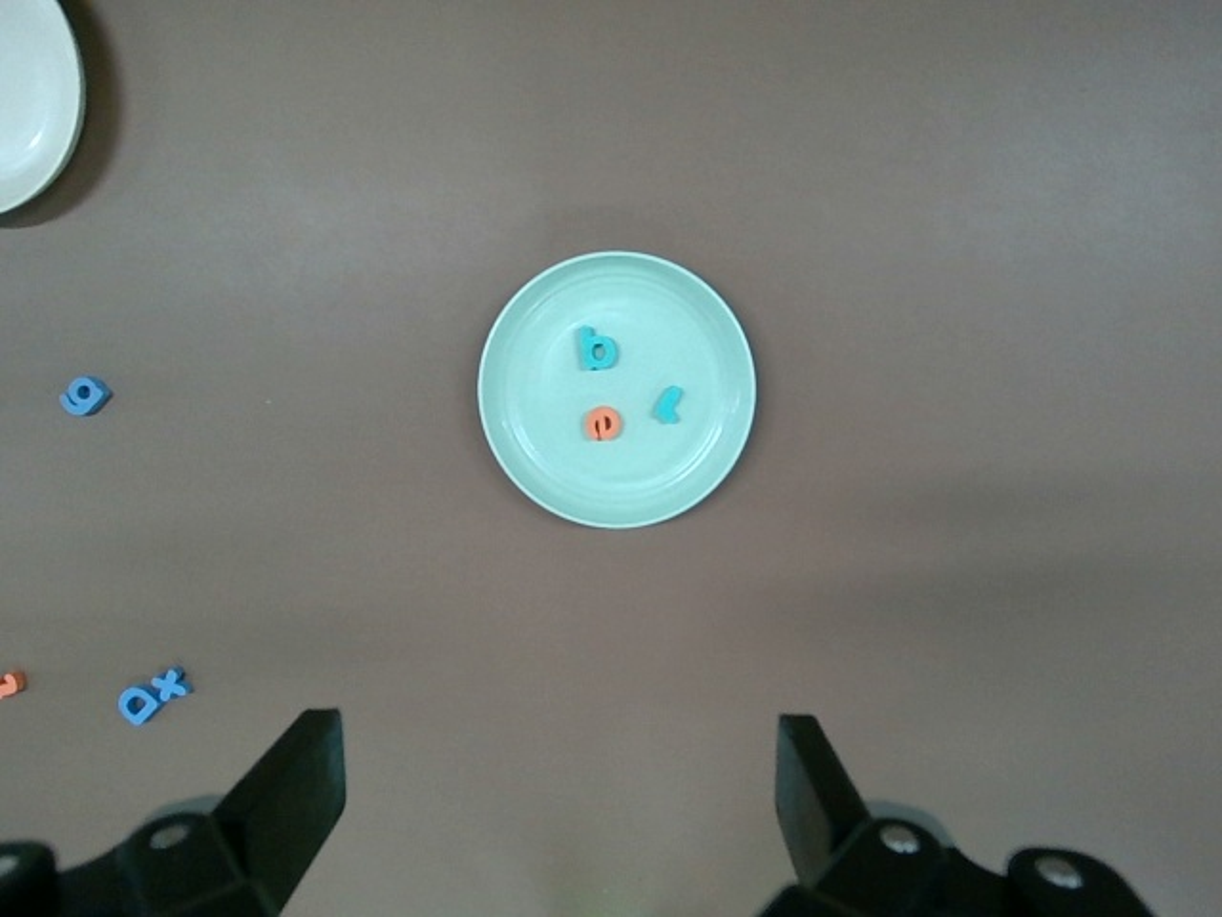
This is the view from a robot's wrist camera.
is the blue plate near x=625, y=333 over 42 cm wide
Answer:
no
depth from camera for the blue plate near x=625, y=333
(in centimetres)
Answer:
54.0
